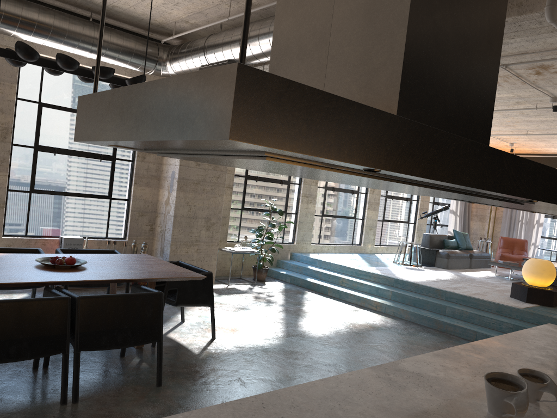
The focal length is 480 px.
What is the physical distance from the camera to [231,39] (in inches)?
228

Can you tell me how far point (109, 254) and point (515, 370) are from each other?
428 cm

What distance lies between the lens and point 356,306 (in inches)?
304

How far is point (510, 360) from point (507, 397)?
2.75 feet

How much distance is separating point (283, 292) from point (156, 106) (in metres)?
7.63

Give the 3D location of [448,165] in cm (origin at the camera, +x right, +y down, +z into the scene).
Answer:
(31, -8, 89)

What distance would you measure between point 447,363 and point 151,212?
6409 mm

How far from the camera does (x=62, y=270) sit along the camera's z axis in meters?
4.21

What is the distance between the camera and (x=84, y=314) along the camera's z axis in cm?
351

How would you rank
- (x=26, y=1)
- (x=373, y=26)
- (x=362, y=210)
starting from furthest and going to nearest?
(x=362, y=210)
(x=26, y=1)
(x=373, y=26)

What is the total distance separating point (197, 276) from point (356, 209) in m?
7.31

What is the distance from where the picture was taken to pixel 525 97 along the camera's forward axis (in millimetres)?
7810

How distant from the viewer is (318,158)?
677 millimetres

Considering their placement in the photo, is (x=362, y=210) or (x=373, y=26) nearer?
(x=373, y=26)

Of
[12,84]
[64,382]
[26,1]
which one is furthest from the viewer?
[12,84]

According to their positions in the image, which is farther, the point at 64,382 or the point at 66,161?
the point at 66,161

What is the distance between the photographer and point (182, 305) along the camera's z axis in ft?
16.2

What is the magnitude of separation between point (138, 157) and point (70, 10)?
227 cm

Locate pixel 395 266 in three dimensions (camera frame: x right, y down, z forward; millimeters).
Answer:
(2382, 1166, 9804)

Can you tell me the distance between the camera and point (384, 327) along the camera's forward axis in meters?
6.56

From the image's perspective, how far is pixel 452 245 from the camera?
11.1 meters

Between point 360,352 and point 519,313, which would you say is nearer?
point 360,352

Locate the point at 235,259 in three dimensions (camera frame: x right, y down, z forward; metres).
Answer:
(-0.82, 0.97, 9.16)
